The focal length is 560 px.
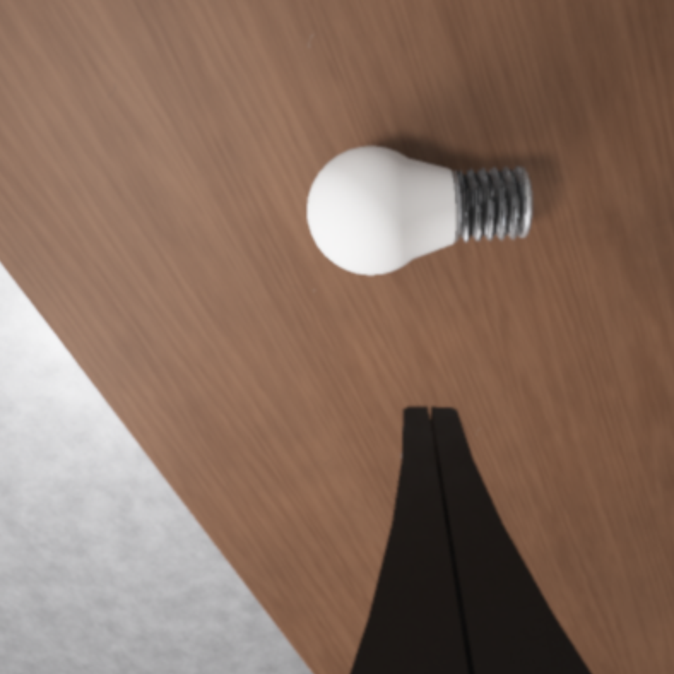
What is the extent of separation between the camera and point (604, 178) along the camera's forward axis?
20.5cm

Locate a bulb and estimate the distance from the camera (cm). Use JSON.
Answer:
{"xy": [409, 207], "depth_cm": 17.6}

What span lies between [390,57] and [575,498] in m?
0.229

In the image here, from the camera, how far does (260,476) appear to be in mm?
287

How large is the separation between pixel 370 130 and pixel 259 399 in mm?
131

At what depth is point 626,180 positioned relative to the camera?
205 millimetres

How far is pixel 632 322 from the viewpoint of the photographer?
0.234 metres

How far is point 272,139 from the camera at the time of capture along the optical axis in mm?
207

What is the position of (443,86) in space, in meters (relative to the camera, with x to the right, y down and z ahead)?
(0.039, -0.091, 0.193)

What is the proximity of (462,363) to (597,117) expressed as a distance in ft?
0.378

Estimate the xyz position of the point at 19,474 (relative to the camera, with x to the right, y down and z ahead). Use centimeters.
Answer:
(-73.3, 31.5, 140.0)

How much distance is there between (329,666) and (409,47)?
1.139 ft

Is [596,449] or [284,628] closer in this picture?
[596,449]

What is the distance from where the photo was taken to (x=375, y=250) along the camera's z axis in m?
0.180

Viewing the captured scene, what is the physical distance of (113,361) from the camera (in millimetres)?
259

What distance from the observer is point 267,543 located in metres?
0.309
